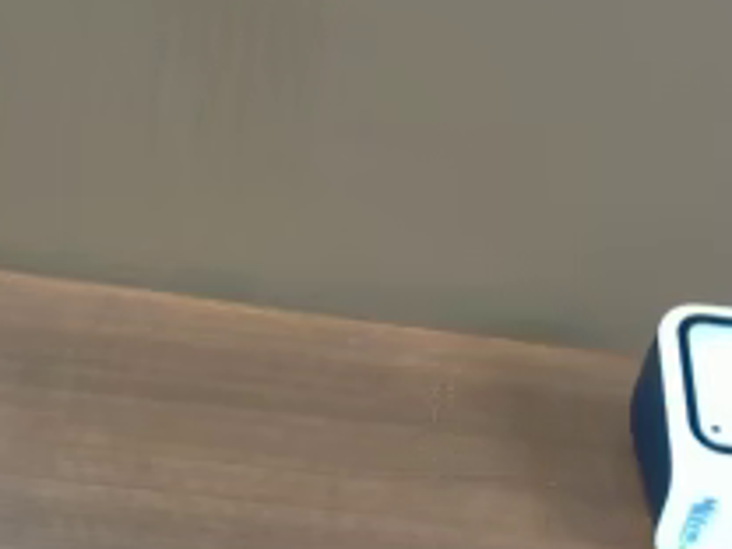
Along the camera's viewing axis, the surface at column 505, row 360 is 74.0 centimetres out.
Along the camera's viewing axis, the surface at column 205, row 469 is 62.1 centimetres out.
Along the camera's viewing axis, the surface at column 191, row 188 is 71.4 centimetres out.
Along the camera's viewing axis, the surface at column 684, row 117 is 68.4 centimetres out.
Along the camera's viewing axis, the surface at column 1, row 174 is 70.7 centimetres out.
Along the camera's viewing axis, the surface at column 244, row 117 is 68.6 centimetres out.
